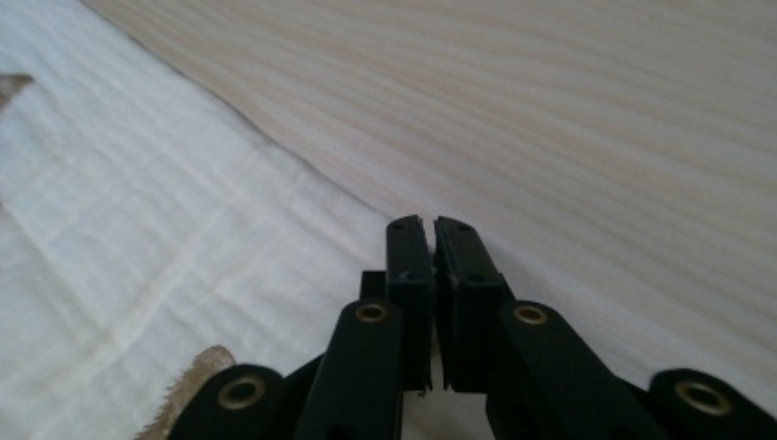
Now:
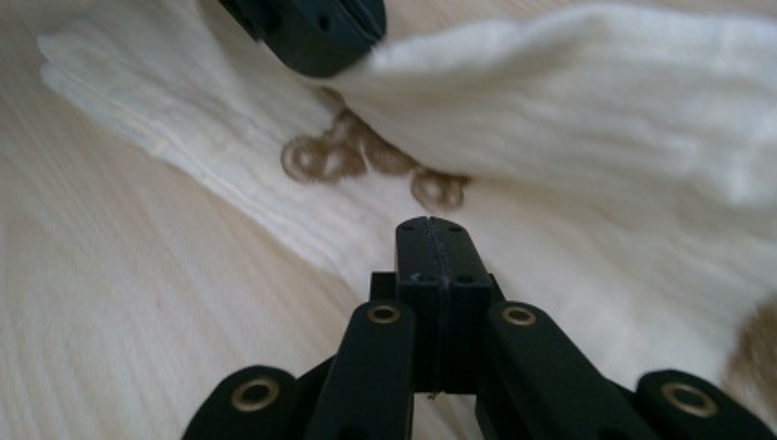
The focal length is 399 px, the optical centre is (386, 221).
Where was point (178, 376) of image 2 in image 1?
out of view
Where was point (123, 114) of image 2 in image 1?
out of view
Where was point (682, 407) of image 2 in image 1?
on the gripper
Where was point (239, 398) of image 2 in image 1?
on the gripper
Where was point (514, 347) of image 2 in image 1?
on the gripper
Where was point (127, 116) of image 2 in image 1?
out of view
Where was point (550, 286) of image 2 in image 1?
[89, 313]
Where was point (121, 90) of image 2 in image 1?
out of view
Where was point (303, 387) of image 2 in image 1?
on the gripper
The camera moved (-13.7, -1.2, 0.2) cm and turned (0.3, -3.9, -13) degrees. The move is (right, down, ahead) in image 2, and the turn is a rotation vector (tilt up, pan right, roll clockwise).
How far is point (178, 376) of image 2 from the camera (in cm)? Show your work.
Match in image 1: out of view, so can't triangulate
Depth by eye: about 11.5 cm
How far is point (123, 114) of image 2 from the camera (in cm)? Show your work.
Match in image 1: out of view, so can't triangulate
Depth by eye: about 15.9 cm
